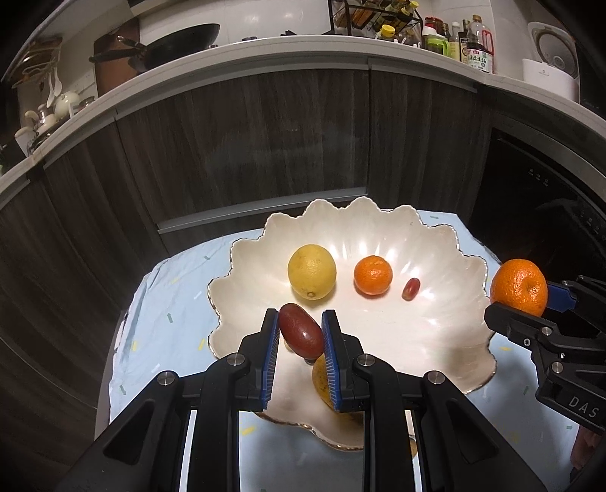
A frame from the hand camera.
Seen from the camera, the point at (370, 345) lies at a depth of 21.6 cm.
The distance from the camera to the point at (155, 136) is 39.7 cm.
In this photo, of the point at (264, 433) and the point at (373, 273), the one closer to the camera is the point at (264, 433).
